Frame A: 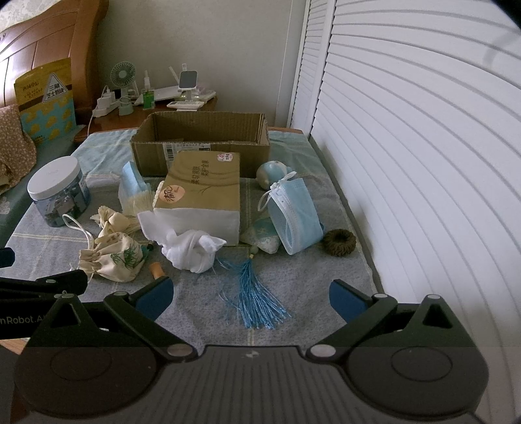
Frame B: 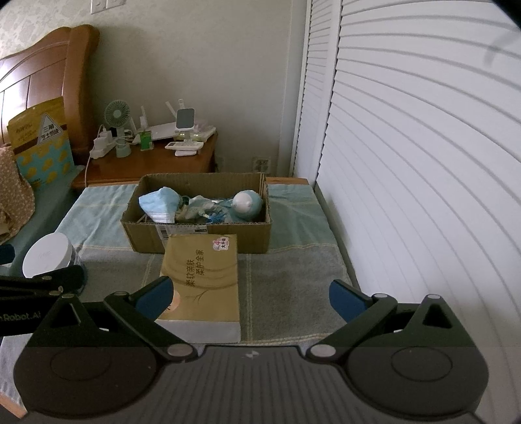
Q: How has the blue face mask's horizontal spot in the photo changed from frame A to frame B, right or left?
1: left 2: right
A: 1
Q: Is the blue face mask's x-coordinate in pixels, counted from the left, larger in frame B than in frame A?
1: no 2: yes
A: 1
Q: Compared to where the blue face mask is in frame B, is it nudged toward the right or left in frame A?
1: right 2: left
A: 1
